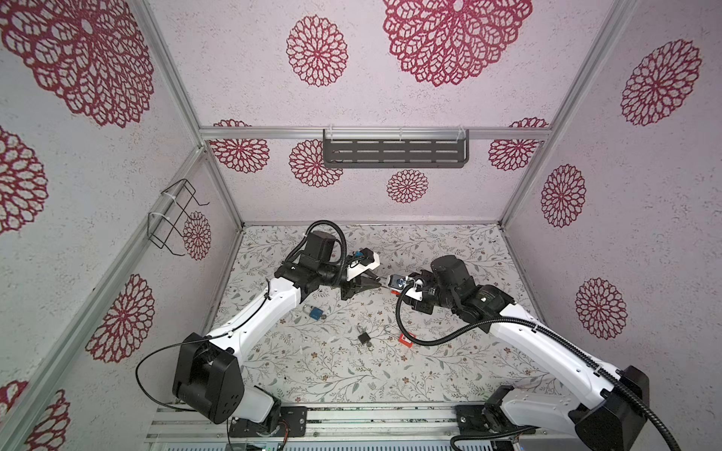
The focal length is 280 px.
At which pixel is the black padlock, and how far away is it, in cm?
(364, 337), 90.7 cm
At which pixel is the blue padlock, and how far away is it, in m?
(316, 313), 0.957 m
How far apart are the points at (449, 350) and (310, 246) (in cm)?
57.5
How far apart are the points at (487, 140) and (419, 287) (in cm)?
66.7
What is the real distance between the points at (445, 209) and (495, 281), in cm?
37.7
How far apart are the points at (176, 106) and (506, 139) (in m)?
1.083
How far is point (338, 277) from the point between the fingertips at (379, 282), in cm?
12.8
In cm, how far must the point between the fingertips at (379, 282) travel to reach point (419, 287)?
13.3
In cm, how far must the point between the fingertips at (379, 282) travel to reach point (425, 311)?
14.0
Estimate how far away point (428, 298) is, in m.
0.652
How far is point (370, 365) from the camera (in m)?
0.857
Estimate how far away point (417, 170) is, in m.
1.089
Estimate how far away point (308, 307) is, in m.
0.974
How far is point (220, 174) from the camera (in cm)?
106.0
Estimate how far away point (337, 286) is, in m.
0.685
